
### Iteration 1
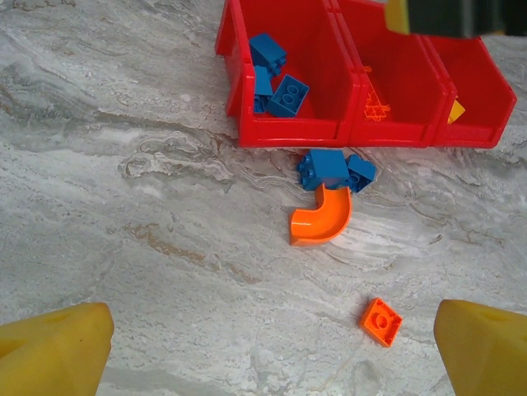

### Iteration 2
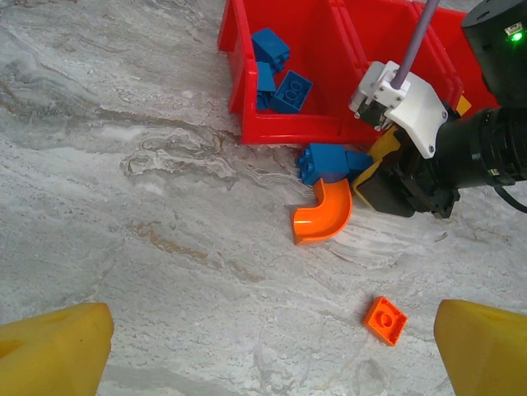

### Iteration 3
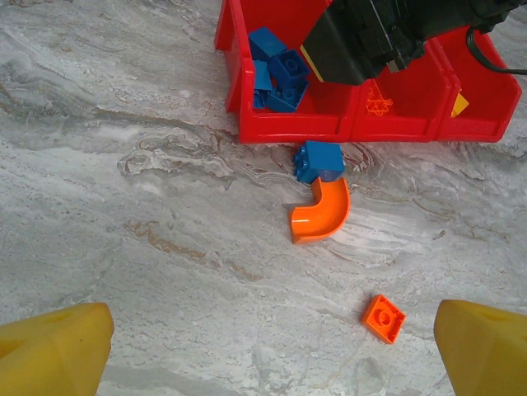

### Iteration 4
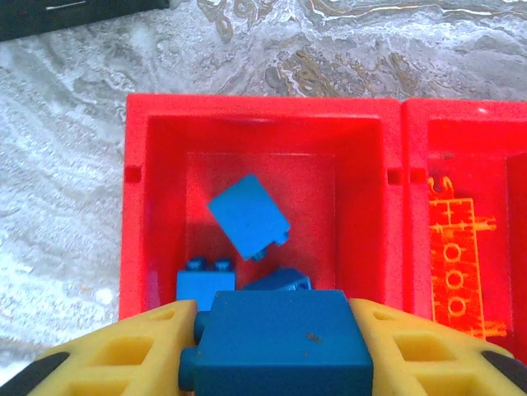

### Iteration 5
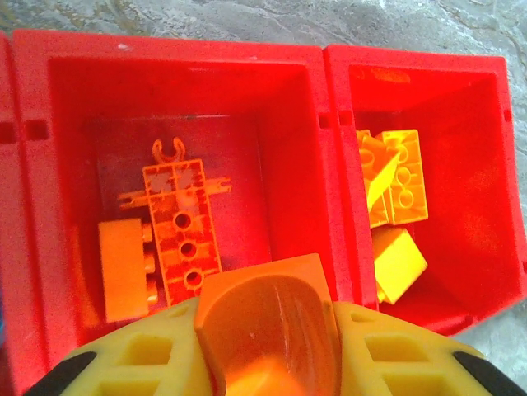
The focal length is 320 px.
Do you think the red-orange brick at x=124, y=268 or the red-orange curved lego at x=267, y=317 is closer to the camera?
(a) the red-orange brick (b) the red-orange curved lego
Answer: (b) the red-orange curved lego
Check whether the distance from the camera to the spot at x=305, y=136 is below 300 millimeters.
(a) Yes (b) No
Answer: (a) Yes
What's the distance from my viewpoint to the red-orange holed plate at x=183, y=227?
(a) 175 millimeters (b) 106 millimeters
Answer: (a) 175 millimeters
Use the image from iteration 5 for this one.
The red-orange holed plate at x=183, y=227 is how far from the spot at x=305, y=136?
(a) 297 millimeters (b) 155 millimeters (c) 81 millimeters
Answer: (c) 81 millimeters
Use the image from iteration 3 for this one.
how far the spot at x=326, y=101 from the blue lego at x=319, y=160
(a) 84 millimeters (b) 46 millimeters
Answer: (a) 84 millimeters
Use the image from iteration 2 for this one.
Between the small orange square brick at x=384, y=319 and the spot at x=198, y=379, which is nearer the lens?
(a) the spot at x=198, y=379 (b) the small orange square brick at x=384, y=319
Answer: (a) the spot at x=198, y=379
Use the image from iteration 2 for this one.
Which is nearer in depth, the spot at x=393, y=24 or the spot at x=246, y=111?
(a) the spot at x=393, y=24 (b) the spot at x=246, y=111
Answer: (b) the spot at x=246, y=111
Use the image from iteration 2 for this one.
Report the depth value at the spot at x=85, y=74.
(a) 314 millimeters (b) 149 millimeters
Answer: (a) 314 millimeters
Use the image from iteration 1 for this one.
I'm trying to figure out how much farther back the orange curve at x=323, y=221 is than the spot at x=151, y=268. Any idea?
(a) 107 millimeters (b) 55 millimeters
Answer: (b) 55 millimeters
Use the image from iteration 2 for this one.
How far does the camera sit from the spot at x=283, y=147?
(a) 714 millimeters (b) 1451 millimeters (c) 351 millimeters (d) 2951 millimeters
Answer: (c) 351 millimeters
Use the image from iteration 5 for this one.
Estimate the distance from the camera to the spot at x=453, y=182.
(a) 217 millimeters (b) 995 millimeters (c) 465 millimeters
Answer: (a) 217 millimeters
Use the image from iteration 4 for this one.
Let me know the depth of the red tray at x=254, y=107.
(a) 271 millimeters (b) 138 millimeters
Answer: (b) 138 millimeters
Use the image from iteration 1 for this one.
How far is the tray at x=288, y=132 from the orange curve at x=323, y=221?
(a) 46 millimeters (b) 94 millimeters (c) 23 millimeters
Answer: (b) 94 millimeters
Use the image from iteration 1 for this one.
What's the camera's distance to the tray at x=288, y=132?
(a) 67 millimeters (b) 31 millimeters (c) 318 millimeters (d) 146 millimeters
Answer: (c) 318 millimeters
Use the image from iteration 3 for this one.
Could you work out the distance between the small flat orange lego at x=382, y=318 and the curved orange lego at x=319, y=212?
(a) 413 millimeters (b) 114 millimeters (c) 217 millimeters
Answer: (b) 114 millimeters
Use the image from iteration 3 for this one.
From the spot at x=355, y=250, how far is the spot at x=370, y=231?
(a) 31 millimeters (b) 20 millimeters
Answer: (a) 31 millimeters
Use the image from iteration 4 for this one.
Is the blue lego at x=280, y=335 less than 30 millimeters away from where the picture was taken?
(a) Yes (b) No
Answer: (b) No
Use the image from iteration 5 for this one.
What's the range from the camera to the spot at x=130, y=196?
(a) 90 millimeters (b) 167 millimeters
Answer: (b) 167 millimeters
